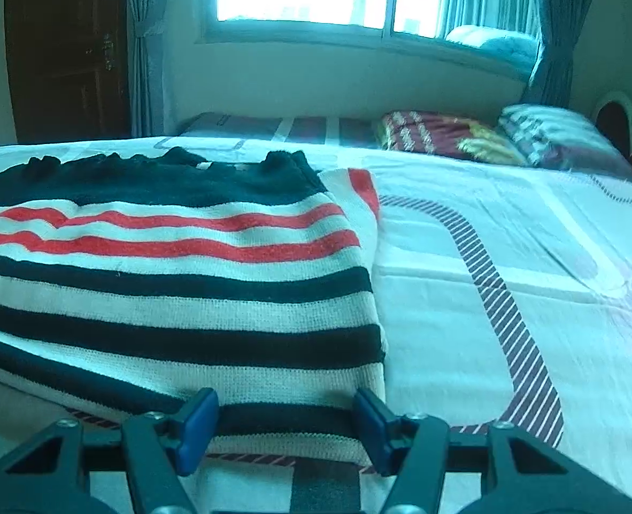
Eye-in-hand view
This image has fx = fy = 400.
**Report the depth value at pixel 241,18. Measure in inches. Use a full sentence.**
From the viewpoint of this photo, pixel 241,18 is 66.3 inches away.

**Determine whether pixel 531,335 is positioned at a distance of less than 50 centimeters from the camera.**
yes

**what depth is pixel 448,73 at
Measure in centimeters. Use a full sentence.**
In this image, the depth of pixel 448,73 is roughly 170.4 centimeters.

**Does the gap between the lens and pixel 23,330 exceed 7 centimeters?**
yes

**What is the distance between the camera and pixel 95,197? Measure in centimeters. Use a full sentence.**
Relative to the camera, pixel 95,197 sits at a depth of 28.9 centimeters.

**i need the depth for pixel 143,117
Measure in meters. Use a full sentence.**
The camera sees pixel 143,117 at a depth of 1.648 meters.

